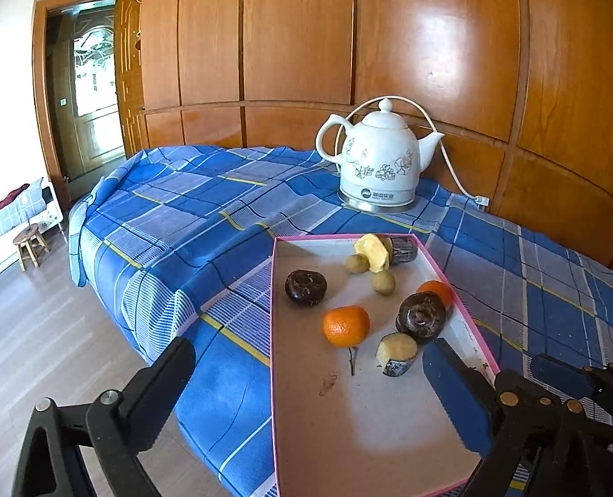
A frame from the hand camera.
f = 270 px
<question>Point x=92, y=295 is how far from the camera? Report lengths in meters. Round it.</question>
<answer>1.03 meters</answer>
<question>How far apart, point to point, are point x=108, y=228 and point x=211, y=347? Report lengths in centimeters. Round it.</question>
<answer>38 centimeters</answer>
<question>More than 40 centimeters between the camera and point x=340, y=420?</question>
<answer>No</answer>
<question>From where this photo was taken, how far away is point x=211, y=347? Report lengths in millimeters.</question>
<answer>242 millimeters</answer>
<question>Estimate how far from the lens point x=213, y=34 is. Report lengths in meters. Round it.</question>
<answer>0.68 meters</answer>
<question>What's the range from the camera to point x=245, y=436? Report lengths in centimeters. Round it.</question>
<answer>18 centimeters</answer>
